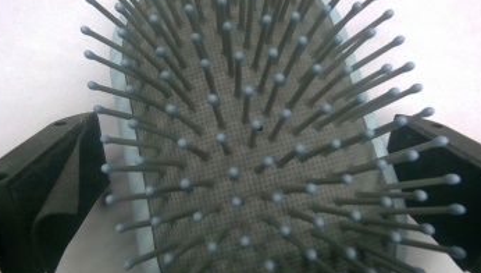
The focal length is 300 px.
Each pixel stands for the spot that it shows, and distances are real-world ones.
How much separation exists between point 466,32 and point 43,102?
0.150 m

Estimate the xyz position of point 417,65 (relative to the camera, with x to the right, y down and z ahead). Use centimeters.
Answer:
(6.2, -2.5, 10.9)

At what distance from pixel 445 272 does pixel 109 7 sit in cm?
14.1

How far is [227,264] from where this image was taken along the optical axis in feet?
0.231

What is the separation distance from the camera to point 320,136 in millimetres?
76

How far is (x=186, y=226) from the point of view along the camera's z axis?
70mm

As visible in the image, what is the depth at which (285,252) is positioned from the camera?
0.228 ft

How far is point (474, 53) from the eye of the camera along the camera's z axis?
111mm

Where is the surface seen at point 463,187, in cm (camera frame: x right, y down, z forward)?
(4.4, 1.0, 6.0)

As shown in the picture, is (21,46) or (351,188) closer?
(351,188)

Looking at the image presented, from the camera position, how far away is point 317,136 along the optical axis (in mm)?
76

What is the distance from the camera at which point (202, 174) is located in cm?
7.3

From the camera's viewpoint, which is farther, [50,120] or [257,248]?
[50,120]

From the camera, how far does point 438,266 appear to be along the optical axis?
0.090m

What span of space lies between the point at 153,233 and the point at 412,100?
0.307 feet

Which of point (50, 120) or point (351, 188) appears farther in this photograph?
point (50, 120)

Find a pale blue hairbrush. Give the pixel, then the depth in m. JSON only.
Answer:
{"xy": [247, 160], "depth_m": 0.074}
